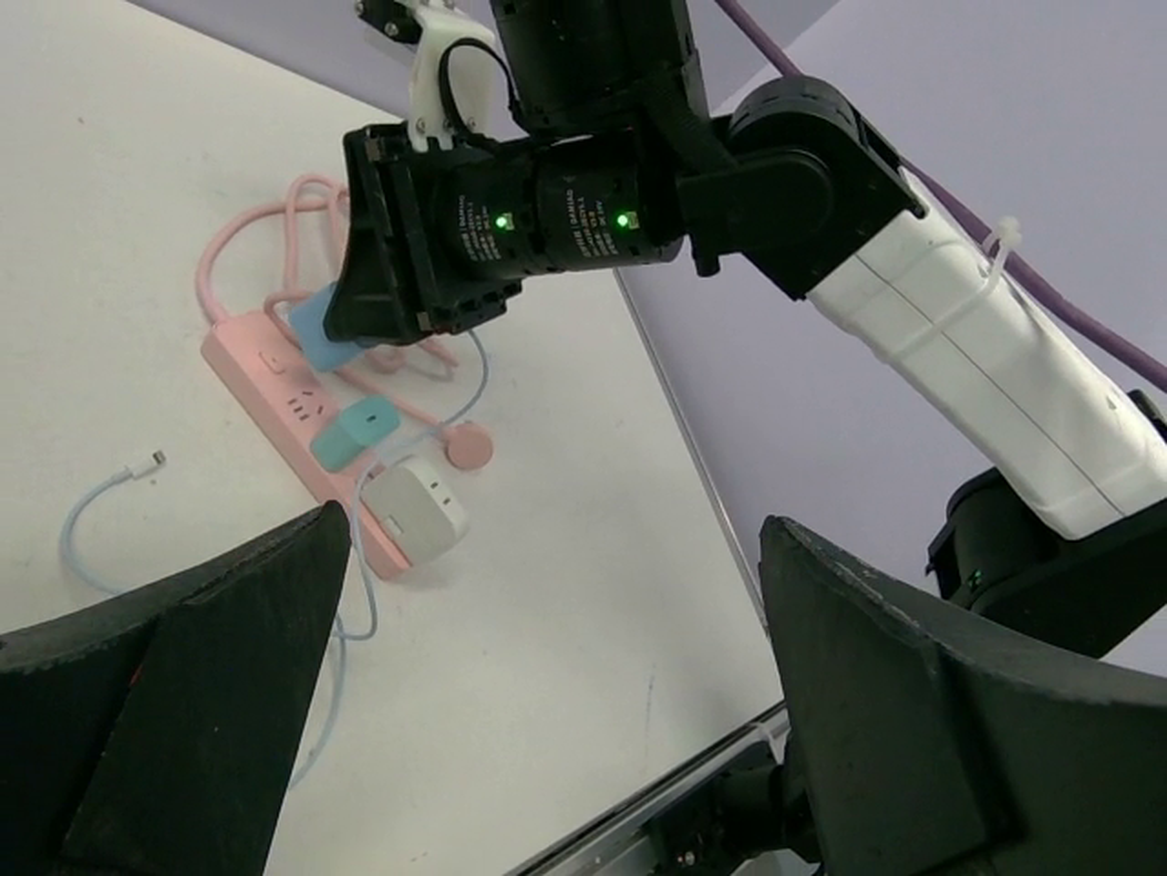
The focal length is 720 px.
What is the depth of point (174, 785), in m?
0.087
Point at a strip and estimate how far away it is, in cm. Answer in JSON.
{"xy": [274, 375], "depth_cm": 46.9}
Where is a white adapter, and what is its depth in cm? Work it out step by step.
Position in the image: (416, 508)
Edges: (387, 470), (447, 550)
Size in pixels = √((447 − 387)² + (550 − 470)²) = 100 px
True size ≈ 6.3 cm
Depth = focal length × true size / size in pixels = 720 × 6.3 / 100 = 45.4 cm
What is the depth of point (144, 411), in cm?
42.5
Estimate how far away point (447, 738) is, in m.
0.470
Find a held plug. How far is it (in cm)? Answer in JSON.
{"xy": [320, 329], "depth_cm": 41.4}
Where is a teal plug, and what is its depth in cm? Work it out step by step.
Position in the image: (356, 429)
Edges: (317, 457), (393, 403)
Size in pixels = √((393 − 317)² + (457 − 403)²) = 93 px
True size ≈ 5.9 cm
Depth = focal length × true size / size in pixels = 720 × 5.9 / 93 = 45.7 cm
